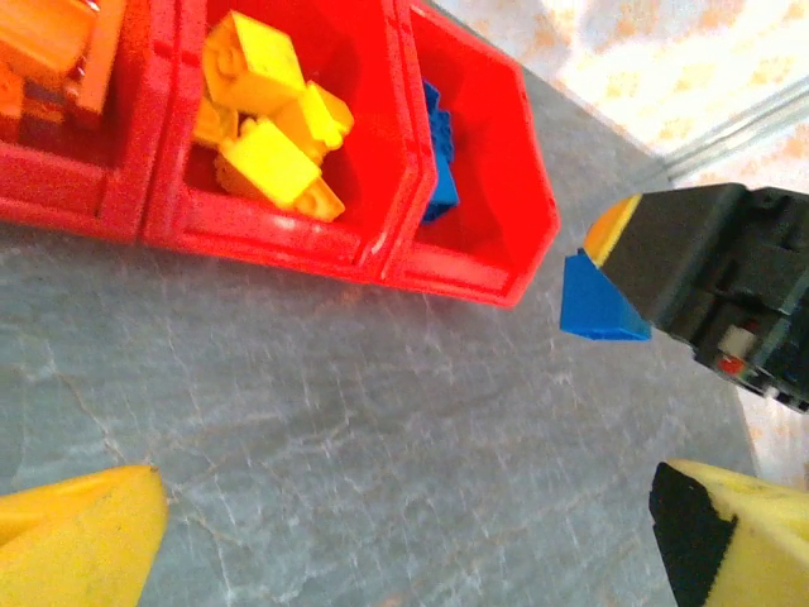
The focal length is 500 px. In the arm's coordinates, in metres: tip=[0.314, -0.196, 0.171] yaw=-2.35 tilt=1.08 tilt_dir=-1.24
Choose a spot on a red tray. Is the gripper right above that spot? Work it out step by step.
Red tray: at (346, 41)
Where the gripper would land: (166, 520)
Error right in the image ≈ 0.041 m
Error up in the image ≈ 0.280 m
Image right, in the arm's axes = (cos(yaw), sin(yaw)) = (cos(-2.35), sin(-2.35)) = (-0.703, -0.711)
Image up, in the arm's axes = (-sin(yaw), cos(yaw)) = (0.711, -0.703)
Move = error right × image right + error up × image up = 0.041 × (-0.703, -0.711) + 0.280 × (0.711, -0.703) = (0.170, -0.226) m
Target = tip + move = (0.314, -0.196) + (0.170, -0.226) = (0.484, -0.422) m
Length of the move = √(0.170² + (-0.226)²) = 0.283 m
Lined up (within 0.02 m)? 0.283 ≥ 0.02, so no
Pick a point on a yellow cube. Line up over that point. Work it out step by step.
Yellow cube: at (250, 68)
Where the gripper would land: (166, 520)
Error right in the image ≈ -0.017 m (measured parallel to the ground, though from here the point appears right of the landing spot)
Error up in the image ≈ 0.195 m
Image right, in the arm's axes = (cos(yaw), sin(yaw)) = (cos(-2.35), sin(-2.35)) = (-0.703, -0.711)
Image up, in the arm's axes = (-sin(yaw), cos(yaw)) = (0.711, -0.703)
Move = error right × image right + error up × image up = -0.017 × (-0.703, -0.711) + 0.195 × (0.711, -0.703) = (0.151, -0.125) m
Target = tip + move = (0.314, -0.196) + (0.151, -0.125) = (0.465, -0.321) m
Length of the move = √(0.151² + (-0.125)²) = 0.196 m
Lined up before the move (within 0.02 m)? 0.196 ≥ 0.02, so no
